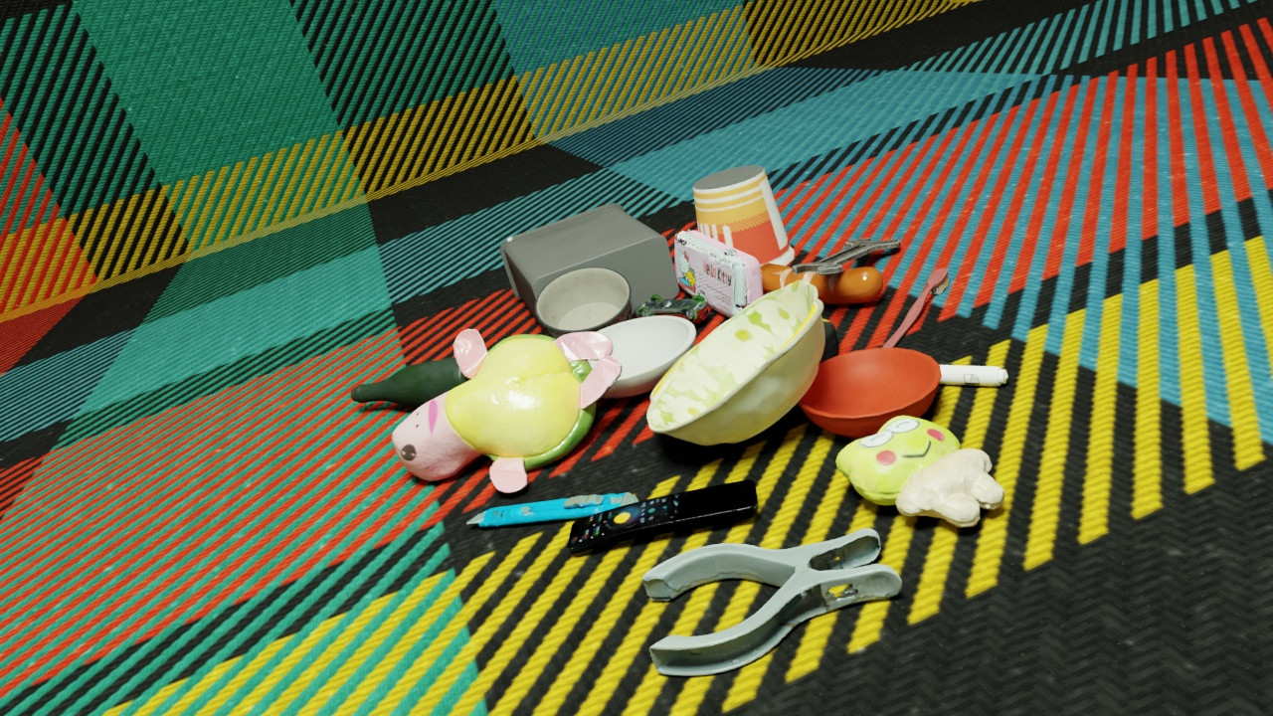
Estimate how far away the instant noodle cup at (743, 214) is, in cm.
119.8
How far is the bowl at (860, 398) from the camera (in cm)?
77.4
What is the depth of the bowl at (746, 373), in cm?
79.9
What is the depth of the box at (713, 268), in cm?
110.5
